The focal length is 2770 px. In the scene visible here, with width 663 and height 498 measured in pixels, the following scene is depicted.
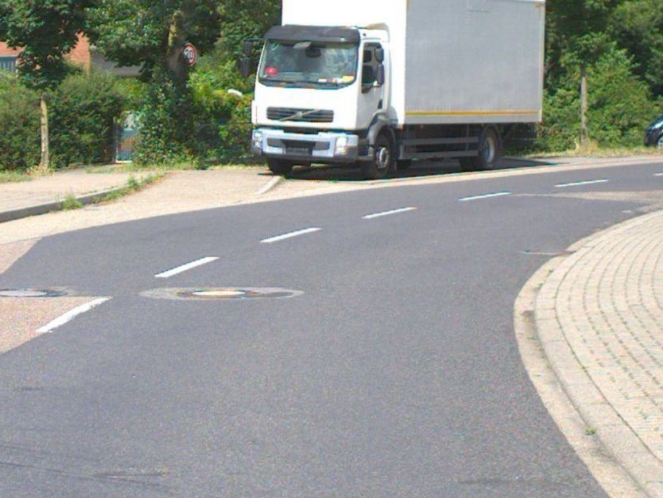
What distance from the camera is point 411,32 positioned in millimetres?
51095

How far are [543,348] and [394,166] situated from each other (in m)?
32.3

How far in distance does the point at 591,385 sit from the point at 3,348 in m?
4.12

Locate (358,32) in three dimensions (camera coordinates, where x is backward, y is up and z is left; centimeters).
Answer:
(-5017, 389, -50)

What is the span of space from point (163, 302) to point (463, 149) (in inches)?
1326

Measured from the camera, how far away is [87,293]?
23.3 meters

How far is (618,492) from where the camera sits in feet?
38.4

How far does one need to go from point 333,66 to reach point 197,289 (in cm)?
2836

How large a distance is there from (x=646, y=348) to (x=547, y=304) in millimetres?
4638

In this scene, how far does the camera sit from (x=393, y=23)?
5097 cm

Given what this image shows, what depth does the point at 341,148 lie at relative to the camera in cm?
5008

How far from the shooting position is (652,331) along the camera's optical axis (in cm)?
1948

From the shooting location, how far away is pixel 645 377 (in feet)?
53.0

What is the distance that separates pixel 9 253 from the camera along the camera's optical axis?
28448 millimetres

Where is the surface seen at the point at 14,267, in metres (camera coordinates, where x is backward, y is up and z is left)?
(-26.27, -0.18, 3.02)

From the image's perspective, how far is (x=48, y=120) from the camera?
78.9 meters

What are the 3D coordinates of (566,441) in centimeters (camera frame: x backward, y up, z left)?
(-1333, -91, -112)
